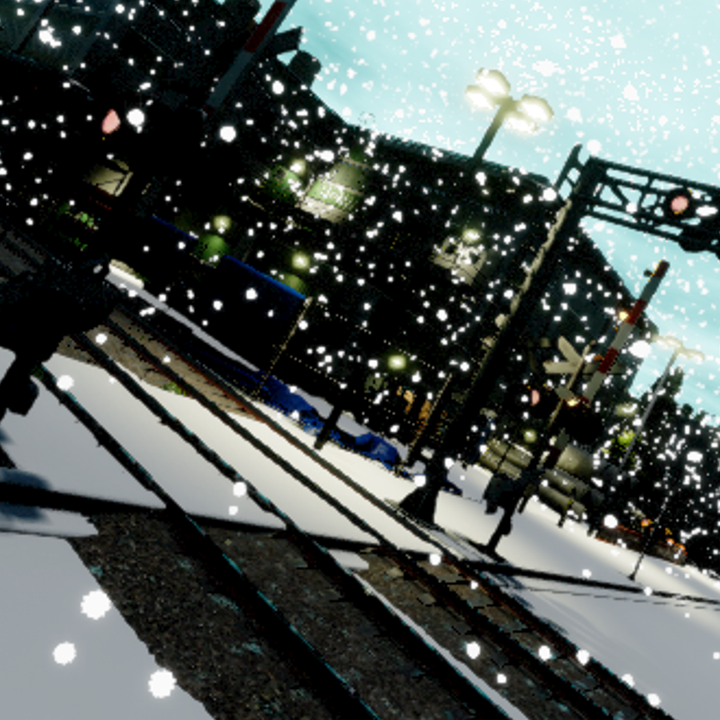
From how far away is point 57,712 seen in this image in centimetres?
490

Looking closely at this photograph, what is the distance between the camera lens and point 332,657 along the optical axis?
735cm

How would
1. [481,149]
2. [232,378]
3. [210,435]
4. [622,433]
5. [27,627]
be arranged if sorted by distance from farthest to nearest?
[622,433]
[232,378]
[481,149]
[210,435]
[27,627]

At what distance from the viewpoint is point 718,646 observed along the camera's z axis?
22.9m

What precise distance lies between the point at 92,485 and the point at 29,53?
38.1 meters

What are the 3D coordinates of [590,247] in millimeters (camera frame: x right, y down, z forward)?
(13223, -6511, 38224)

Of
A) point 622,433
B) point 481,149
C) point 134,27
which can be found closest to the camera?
point 481,149

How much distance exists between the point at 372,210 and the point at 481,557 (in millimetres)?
30111

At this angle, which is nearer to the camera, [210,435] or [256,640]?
[256,640]

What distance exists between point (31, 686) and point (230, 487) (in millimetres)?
5383

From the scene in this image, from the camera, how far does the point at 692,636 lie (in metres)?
22.2

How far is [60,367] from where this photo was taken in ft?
38.6

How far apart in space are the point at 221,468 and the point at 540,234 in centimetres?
856

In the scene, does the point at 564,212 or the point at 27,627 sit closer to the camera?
the point at 27,627

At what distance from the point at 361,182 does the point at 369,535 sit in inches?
1360

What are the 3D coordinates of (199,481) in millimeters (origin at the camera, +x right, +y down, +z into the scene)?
(-2087, 1529, 9953)

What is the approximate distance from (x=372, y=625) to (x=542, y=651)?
6.30 feet

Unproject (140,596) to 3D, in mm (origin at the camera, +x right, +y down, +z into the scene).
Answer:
(-1865, 1992, 6682)

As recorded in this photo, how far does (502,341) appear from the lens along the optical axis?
15102 millimetres

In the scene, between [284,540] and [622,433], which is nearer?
[284,540]

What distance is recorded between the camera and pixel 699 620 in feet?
87.7

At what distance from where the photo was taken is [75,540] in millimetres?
7098

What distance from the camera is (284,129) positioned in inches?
1681
